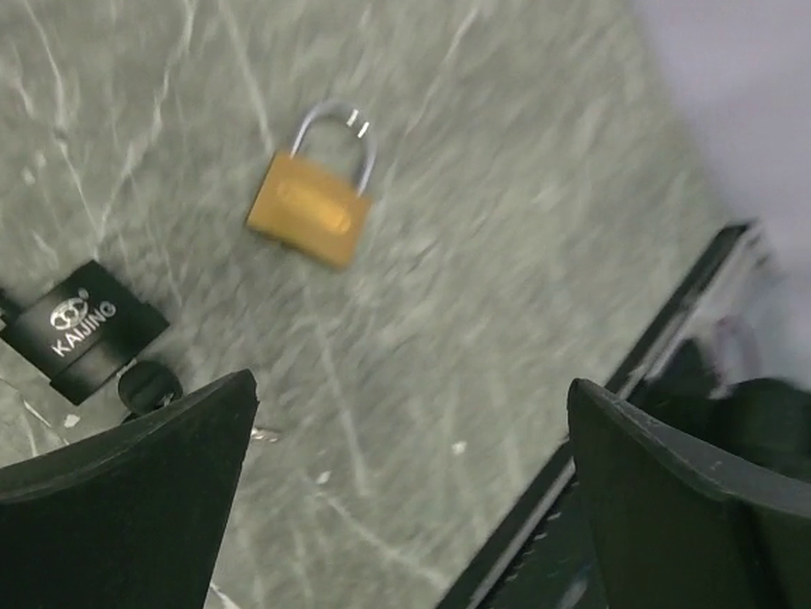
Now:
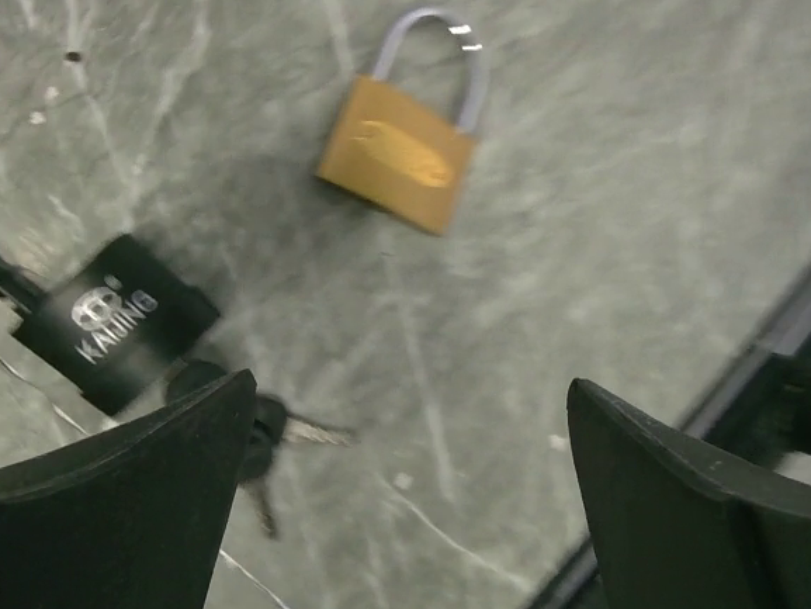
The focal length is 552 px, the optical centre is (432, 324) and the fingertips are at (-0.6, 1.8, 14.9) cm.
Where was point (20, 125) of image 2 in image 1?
[16, 184]
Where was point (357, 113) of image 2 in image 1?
[278, 179]
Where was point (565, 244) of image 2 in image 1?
[452, 281]
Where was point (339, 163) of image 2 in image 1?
[265, 215]
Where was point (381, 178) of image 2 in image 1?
[298, 226]
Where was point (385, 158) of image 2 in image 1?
[301, 211]
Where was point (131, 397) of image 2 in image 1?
[93, 390]
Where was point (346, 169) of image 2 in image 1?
[270, 219]
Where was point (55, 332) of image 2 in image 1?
[34, 333]
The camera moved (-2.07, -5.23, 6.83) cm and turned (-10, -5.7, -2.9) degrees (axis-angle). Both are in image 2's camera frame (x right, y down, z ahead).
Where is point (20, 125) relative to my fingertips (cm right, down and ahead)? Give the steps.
Same point in image 1: (16, 184)
Lens distortion: small
Without the rotation = (16, 184) rotated by (10, 5.7, 2.9) degrees = (84, 69)
Shift in x = 84 - 20 = 64 px
Pixels from centre = 84 - 432 = -348 px
Depth = (focal length × move right - pixels from centre × move ahead) / shift = (552 × (-2.07) - (-348) × 6.83) / 64 = (-1142.64 - (-2376.84)) / 64 = 1234.2 / 64 = 19.3 cm
Right of the camera ≈ -14.6 cm
Down from the camera ≈ -7.1 cm
From the fingertips = (right, down, depth) - fingertips = (-14.6, -7.1, 19.3) - (-0.6, 1.8, 14.9) = (-14.0, -8.9, 4.4) cm
Between the fingers? no
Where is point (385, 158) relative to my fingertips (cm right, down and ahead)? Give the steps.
Same point in image 1: (301, 211)
Lens distortion: small
Without the rotation = (301, 211) rotated by (10, 5.7, 2.9) degrees = (361, 103)
Shift in y = 103 - 158 = -55 px
Pixels from centre = 103 - 324 = -221 px
Depth = (focal length × move down - pixels from centre × move ahead) / shift = (552 × (-5.23) - (-221) × 6.83) / (-55) = (-2886.96 - (-1509.43)) / (-55) = -1377.53 / (-55) = 25.0 cm
Right of the camera = (x - centre x) × depth / focal length = (385 - 432) × 25.0 / 552 = -2.1 cm
Down from the camera = (y - centre y) × depth / focal length = (158 - 324) × 25.0 / 552 = -7.5 cm
From the fingertips = (right, down, depth) - fingertips = (-2.1, -7.5, 25.0) - (-0.6, 1.8, 14.9) = (-1.5, -9.3, 10.1) cm
Between the fingers? no
